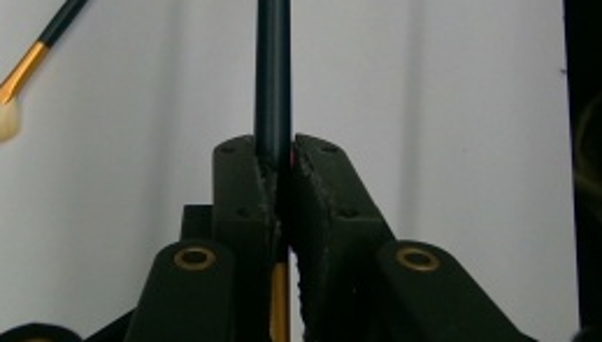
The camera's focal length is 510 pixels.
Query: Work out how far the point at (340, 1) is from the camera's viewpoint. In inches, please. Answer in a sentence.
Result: Looking through the camera, the point at (340, 1) is about 9.7 inches away.
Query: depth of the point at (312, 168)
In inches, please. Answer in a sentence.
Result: The distance from the camera to the point at (312, 168) comes out to 3.4 inches.
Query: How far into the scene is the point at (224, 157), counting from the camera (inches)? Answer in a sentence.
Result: The image puts the point at (224, 157) at a depth of 3.5 inches.
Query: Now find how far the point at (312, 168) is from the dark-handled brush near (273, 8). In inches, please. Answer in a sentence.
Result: From the dark-handled brush near (273, 8) to the point at (312, 168) it is 1.3 inches.
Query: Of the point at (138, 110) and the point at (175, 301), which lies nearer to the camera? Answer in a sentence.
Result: The point at (138, 110) and the point at (175, 301) differ in depth, and the closer of them is the point at (175, 301).
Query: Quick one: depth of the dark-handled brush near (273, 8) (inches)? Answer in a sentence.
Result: In camera coordinates, the dark-handled brush near (273, 8) has a depth of 3.7 inches.
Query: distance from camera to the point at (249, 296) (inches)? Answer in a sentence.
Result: In this image, the depth of the point at (249, 296) is roughly 3.0 inches.
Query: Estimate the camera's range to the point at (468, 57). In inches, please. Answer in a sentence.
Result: Relative to the camera, the point at (468, 57) sits at a depth of 9.6 inches.
